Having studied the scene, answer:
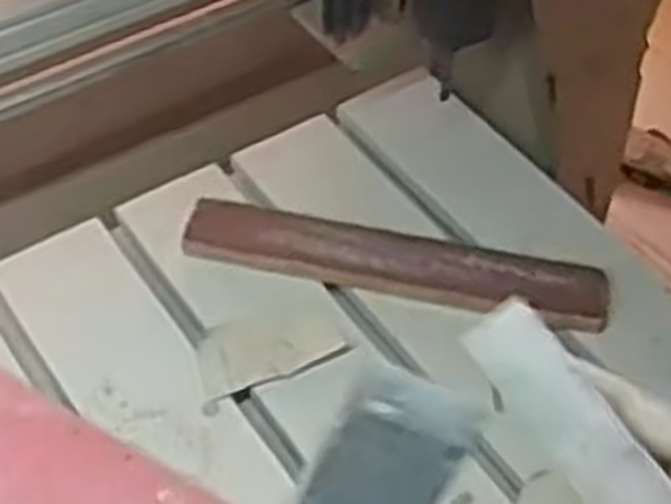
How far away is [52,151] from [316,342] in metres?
0.406

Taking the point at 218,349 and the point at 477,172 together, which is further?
the point at 477,172

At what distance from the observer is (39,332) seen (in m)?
0.836

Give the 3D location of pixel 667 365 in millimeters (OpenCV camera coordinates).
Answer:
(228, 78, 822)

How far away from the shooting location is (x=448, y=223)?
0.917 m

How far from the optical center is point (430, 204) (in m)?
0.927

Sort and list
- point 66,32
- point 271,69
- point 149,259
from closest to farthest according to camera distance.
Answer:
point 66,32 → point 149,259 → point 271,69

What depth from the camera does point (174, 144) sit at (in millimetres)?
1133

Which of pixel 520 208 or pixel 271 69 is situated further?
pixel 271 69

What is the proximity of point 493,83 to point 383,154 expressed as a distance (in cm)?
10.8

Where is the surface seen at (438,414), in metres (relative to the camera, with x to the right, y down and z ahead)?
(0.031, 0.048, 0.363)

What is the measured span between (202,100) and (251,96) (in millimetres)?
46

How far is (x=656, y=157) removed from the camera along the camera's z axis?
6.460ft

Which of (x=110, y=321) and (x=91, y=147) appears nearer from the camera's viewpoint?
(x=110, y=321)

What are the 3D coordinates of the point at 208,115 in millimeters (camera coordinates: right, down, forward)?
(-120, -130, 1126)

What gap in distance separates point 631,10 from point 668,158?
1.723 feet

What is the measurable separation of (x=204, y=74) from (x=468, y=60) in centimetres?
29.1

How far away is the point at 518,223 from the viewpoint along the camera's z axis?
3.097 feet

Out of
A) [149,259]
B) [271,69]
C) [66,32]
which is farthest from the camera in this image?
[271,69]

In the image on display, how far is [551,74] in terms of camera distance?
1.516m

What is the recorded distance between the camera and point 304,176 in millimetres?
929

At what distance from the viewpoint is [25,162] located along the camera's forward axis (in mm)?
1099

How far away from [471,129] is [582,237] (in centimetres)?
12.3
